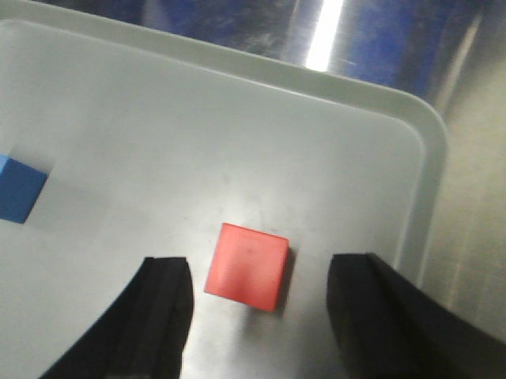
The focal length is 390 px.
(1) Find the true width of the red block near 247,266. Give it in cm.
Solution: 3.6 centimeters
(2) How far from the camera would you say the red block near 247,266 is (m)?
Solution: 0.194 meters
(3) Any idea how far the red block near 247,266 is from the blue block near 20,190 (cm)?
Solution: 15.2 centimeters
